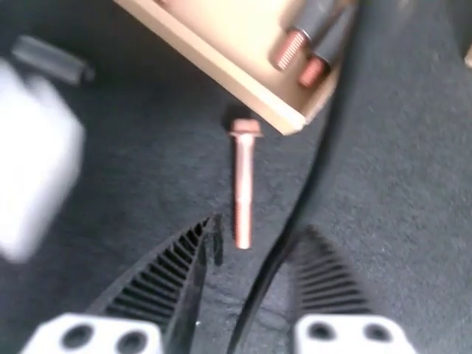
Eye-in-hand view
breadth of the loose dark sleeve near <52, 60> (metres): 0.017
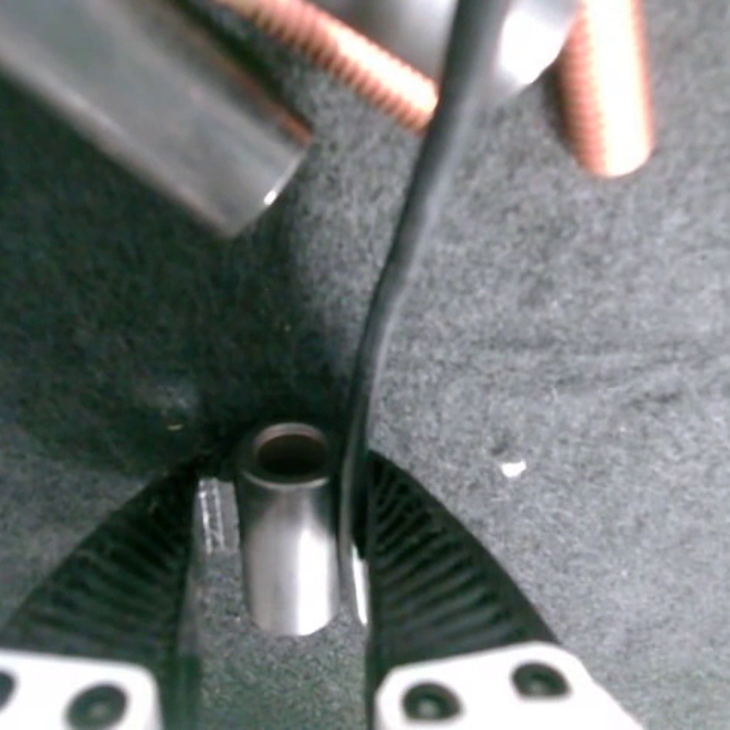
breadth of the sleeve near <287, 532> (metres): 0.017
